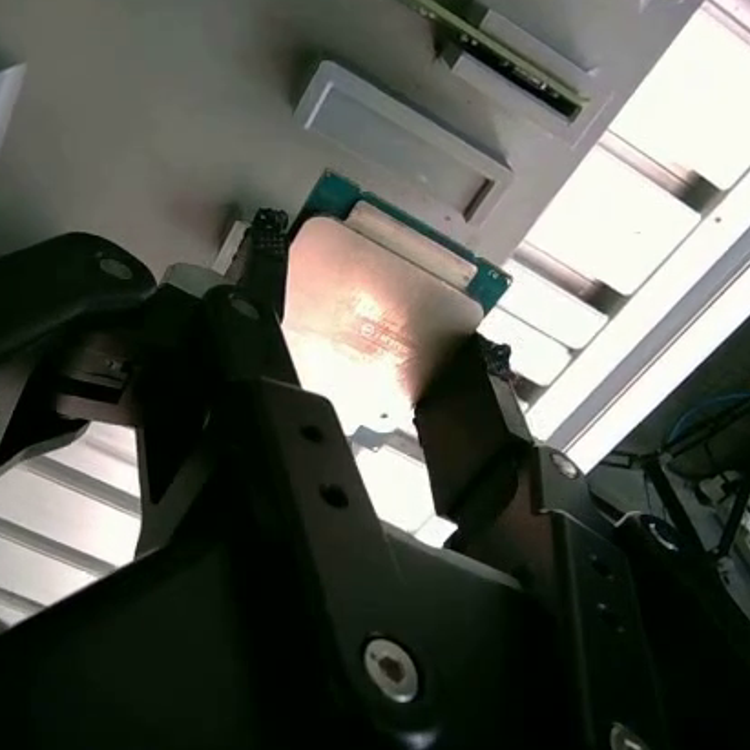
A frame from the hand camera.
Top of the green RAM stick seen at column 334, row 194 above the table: 7.1 cm
